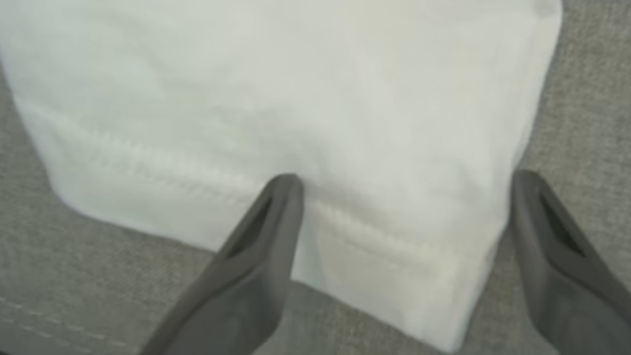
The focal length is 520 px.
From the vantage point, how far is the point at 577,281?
7.5cm

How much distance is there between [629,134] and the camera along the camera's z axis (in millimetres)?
103

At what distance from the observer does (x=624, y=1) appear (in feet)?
0.336

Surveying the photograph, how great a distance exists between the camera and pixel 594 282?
2.89 inches

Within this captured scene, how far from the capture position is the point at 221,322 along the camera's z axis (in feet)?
0.252

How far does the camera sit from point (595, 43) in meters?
0.105
